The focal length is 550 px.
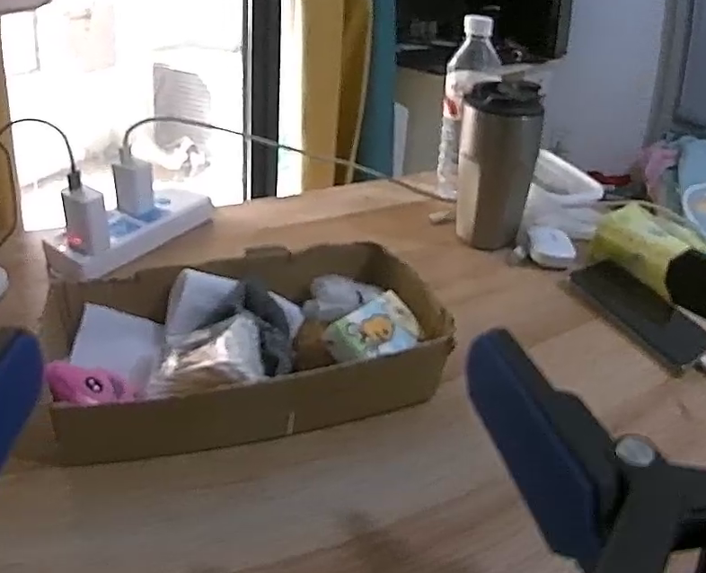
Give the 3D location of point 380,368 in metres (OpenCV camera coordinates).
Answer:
(0.018, 0.051, 0.341)

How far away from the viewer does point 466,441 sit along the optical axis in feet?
1.208

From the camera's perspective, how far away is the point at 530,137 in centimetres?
51.1

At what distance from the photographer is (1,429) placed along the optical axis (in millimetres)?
91

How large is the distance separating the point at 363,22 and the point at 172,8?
91.2 cm

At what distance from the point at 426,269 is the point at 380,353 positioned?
0.204 m

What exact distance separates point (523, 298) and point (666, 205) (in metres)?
1.238

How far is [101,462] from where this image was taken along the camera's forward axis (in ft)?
1.024

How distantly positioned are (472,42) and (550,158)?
22.8 centimetres

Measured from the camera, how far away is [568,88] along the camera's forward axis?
2.031 meters

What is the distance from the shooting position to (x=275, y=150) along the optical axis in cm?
148.4

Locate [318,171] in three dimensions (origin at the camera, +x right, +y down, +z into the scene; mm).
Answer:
(-77, -260, 1226)

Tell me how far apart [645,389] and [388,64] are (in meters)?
1.069

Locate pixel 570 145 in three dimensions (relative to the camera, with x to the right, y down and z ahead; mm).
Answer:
(937, -545, 2149)

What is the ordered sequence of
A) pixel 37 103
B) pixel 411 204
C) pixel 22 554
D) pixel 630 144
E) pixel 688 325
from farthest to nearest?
pixel 630 144, pixel 37 103, pixel 411 204, pixel 688 325, pixel 22 554

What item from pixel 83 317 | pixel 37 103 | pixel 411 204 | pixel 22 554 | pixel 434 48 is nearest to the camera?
pixel 22 554

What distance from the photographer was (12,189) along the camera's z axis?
562mm

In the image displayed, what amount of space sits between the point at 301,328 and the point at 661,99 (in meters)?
2.096

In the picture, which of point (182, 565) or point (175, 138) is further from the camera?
point (175, 138)

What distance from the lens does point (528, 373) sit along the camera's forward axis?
0.106 metres

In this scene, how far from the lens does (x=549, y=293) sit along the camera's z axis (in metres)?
0.521

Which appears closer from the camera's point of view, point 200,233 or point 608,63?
point 200,233

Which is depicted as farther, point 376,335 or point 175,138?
point 175,138
